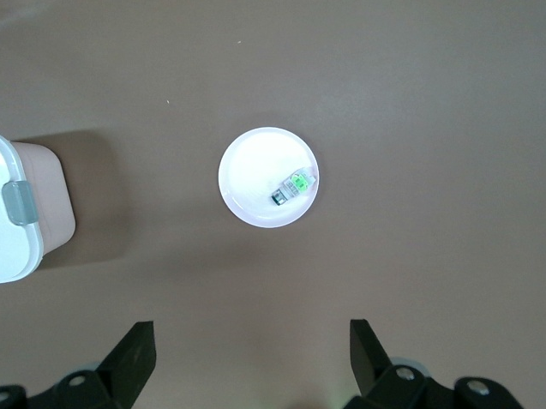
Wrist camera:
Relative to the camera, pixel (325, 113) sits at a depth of 0.601 m.
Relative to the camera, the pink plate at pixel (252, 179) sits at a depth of 0.622 m.
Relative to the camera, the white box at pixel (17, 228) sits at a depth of 0.498 m.
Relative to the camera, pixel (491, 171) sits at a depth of 0.604 m.
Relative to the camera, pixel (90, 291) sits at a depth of 0.675 m.
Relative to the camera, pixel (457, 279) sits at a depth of 0.640 m.
